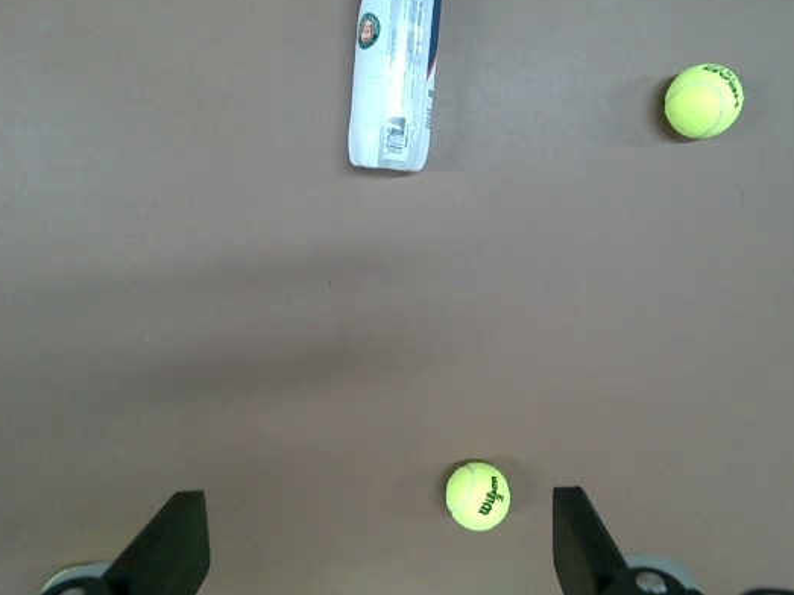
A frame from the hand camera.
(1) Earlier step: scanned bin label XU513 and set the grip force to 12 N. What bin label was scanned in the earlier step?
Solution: XU513
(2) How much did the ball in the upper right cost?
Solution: The photo doesn't show what the ball cost, so I can't tell.
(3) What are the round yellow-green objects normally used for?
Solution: Playing tennis
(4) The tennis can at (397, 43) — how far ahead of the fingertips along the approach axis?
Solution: around 37.2 centimetres
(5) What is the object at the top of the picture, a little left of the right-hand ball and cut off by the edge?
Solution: It is a clear plastic tube with a label and a barcode, which looks like a tennis ball can.
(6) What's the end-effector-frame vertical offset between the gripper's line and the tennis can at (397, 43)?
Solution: up 22.6 centimetres
